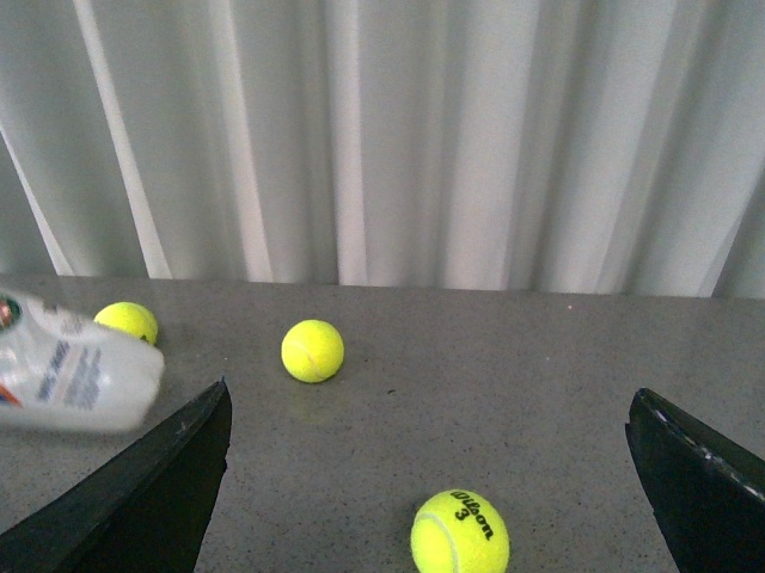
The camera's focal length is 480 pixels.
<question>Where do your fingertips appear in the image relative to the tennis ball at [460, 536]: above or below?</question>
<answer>above</answer>
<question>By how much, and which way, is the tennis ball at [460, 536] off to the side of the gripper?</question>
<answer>43mm to the right</answer>
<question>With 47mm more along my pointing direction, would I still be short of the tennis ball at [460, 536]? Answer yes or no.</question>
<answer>yes</answer>
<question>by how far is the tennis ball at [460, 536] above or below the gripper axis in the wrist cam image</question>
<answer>226mm down</answer>
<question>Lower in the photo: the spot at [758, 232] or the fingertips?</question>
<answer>the fingertips</answer>
